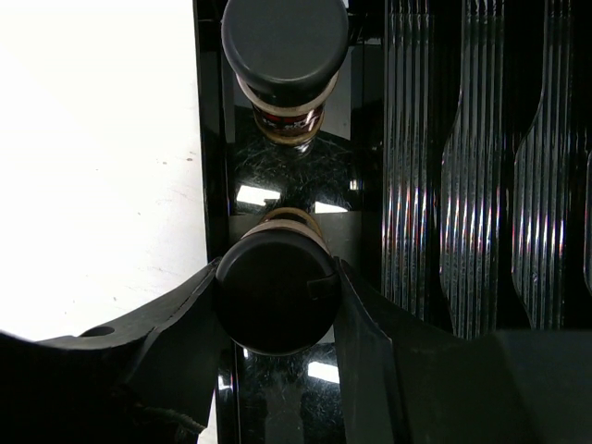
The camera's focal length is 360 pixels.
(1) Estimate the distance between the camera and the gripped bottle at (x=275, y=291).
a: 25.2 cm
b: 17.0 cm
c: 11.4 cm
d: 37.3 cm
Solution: c
